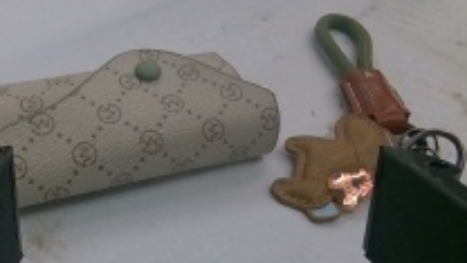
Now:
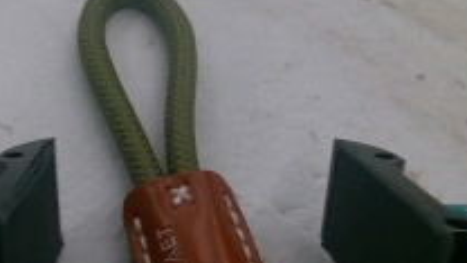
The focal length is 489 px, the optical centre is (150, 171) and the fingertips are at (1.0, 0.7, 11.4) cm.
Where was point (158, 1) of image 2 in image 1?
[354, 26]
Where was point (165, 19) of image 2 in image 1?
[357, 34]
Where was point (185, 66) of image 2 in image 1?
[365, 55]
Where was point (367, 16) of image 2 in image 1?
[458, 50]
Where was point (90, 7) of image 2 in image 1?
[321, 23]
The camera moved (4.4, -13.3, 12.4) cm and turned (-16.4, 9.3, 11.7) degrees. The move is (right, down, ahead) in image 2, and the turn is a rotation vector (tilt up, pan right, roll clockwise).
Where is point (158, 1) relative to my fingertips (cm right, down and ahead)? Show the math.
In image 1: (354, 26)
Lens distortion: small
Corrected for the turn = (354, 26) rotated by (16.4, -9.3, -11.7) degrees = (238, -169)
Shift in y = -169 - 1 = -170 px
Pixels from centre = -169 - 171 = -340 px
Depth = (focal length * move down - pixels from centre * move ahead) / shift = (489 * (-13.3) - (-340) * 12.4) / (-170) = (-6503.7 - (-4216)) / (-170) = -2287.7 / (-170) = 13.5 cm
Right of the camera = (x - centre x) * depth / focal length = (158 - 150) * 13.5 / 489 = 0.2 cm
Down from the camera = (y - centre y) * depth / focal length = (1 - 171) * 13.5 / 489 = -4.7 cm
From the fingertips = (right, down, depth) - fingertips = (0.2, -4.7, 13.5) - (1.0, 0.7, 11.4) = (-0.8, -5.4, 2.1) cm
If I closed now, would that point be between the fingertips? no
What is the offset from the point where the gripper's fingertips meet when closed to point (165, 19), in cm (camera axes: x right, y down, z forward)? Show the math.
In image 1: (357, 34)
Lens distortion: small
Corrected for the turn = (357, 34) rotated by (16.4, -9.3, -11.7) degrees = (242, -159)
Shift in y = -159 - 19 = -178 px
Pixels from centre = -159 - 171 = -330 px
Depth = (focal length * move down - pixels from centre * move ahead) / shift = (489 * (-13.3) - (-330) * 12.4) / (-178) = (-6503.7 - (-4092)) / (-178) = -2411.7 / (-178) = 13.5 cm
Right of the camera = (x - centre x) * depth / focal length = (165 - 150) * 13.5 / 489 = 0.4 cm
Down from the camera = (y - centre y) * depth / focal length = (19 - 171) * 13.5 / 489 = -4.2 cm
From the fingertips = (right, down, depth) - fingertips = (0.4, -4.2, 13.5) - (1.0, 0.7, 11.4) = (-0.6, -4.9, 2.1) cm
If I closed now, would that point be between the fingertips? no
